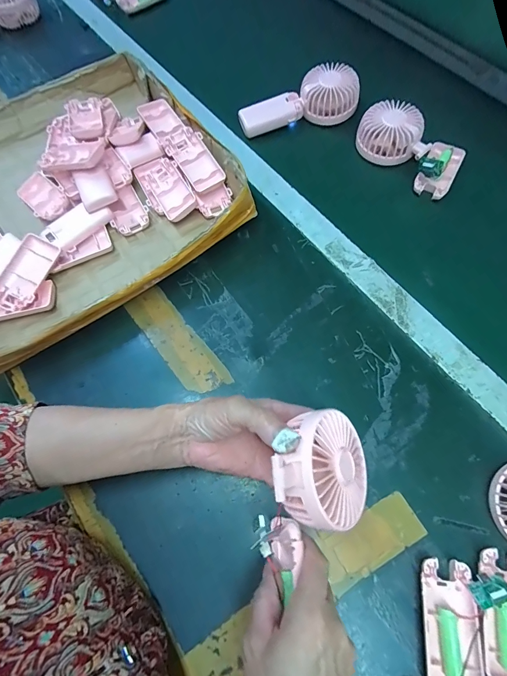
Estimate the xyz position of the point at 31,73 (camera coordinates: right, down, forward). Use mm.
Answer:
(-412, -489, 654)

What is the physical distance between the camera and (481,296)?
1.415 ft

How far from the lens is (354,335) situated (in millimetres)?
415

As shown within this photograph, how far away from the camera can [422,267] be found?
46.0 cm

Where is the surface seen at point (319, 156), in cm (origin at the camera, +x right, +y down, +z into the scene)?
(10.7, -29.3, 57.2)

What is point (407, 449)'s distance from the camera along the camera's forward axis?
0.366 m

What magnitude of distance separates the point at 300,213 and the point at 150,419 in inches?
13.14

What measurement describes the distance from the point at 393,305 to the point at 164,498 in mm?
333

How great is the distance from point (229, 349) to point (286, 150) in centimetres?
36.8

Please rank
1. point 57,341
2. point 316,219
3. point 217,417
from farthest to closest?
point 316,219
point 57,341
point 217,417

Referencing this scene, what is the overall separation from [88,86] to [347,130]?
414mm

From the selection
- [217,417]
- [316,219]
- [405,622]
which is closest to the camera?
[217,417]

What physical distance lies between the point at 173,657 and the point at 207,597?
0.175 ft

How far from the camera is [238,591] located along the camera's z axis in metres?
0.323

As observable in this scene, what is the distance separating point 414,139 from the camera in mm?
490

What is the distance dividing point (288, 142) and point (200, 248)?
284mm

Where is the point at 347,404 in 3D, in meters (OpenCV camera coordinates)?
(0.102, 0.073, 0.385)

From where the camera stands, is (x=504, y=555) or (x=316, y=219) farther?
(x=316, y=219)

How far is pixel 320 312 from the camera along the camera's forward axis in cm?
42.8

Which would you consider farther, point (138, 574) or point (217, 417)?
point (138, 574)

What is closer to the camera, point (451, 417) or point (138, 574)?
point (138, 574)

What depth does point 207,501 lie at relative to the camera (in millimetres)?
354

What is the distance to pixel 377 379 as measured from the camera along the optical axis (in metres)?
0.393
